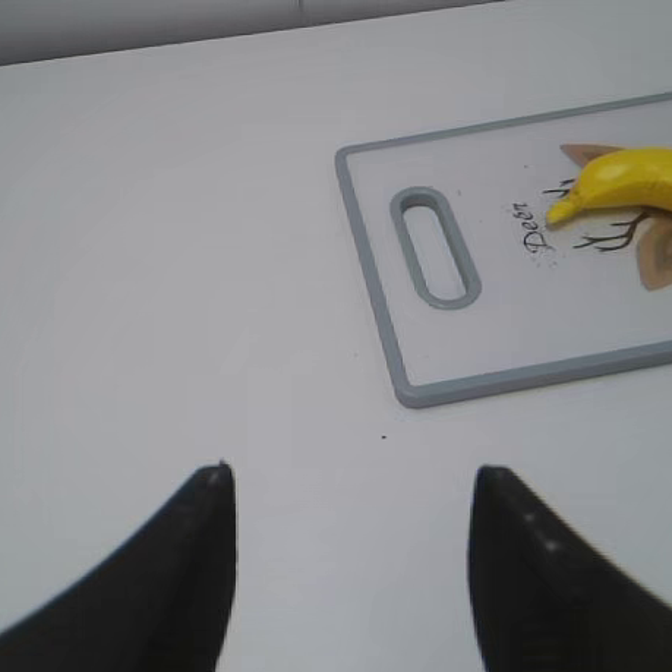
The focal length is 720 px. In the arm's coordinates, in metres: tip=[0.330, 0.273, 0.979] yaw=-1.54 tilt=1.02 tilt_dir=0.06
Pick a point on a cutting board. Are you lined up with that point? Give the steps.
Cutting board: pixel (492, 303)
Going straight down, the gripper lands: below the image
Gap right in the image ≈ 0.078 m
Gap up in the image ≈ 0.227 m
Image right, in the arm's axes = (cos(yaw), sin(yaw)) = (cos(-1.54), sin(-1.54)) = (0.031, -1.000)
Image up, in the arm's axes = (-sin(yaw), cos(yaw)) = (1.000, 0.031)
Move = gap right × image right + gap up × image up = 0.078 × (0.031, -1.000) + 0.227 × (1.000, 0.031) = (0.229, -0.071) m
Goal = tip + move = (0.330, 0.273) + (0.229, -0.071) = (0.559, 0.202) m
Length of the move = √(0.229² + (-0.071)²) = 0.240 m
Lined up (within 0.02 m)? 0.240 ≥ 0.02, so no
